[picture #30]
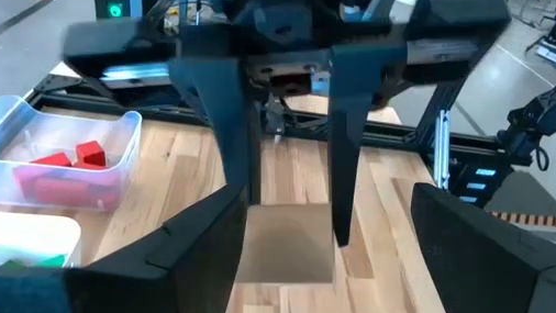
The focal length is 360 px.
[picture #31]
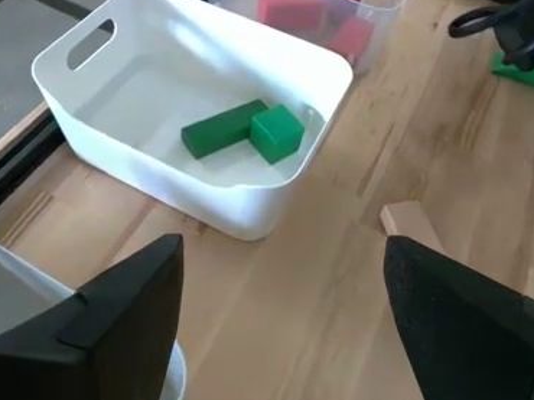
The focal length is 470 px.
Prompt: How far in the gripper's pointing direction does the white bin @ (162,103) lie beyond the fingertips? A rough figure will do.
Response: 30 centimeters

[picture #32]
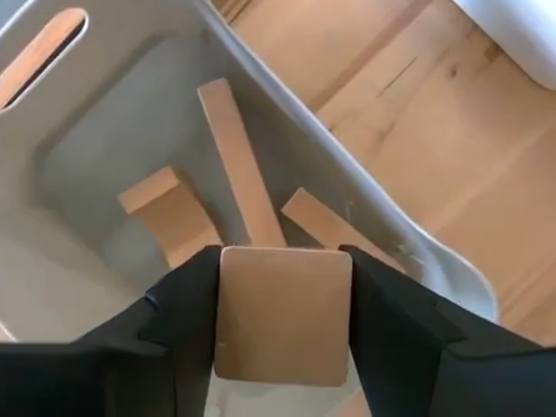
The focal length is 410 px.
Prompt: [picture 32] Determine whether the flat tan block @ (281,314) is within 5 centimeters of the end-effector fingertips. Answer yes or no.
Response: yes

